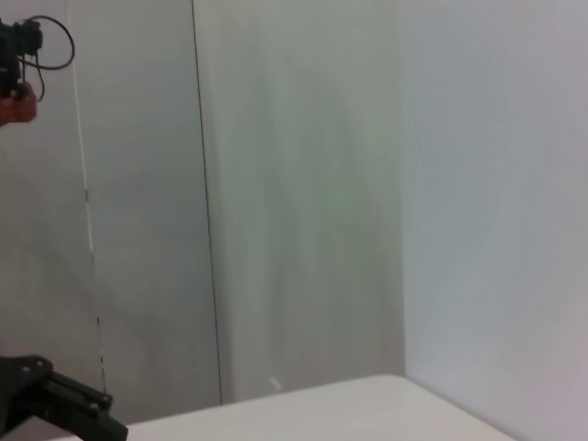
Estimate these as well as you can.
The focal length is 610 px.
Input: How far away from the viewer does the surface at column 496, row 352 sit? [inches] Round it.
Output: 26 inches
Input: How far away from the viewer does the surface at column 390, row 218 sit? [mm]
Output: 939 millimetres
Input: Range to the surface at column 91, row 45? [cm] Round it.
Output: 193 centimetres
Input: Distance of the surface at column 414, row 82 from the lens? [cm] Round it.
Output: 72 centimetres
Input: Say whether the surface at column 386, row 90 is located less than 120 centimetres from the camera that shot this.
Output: Yes
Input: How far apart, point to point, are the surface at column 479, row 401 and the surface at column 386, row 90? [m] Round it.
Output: 0.46 metres
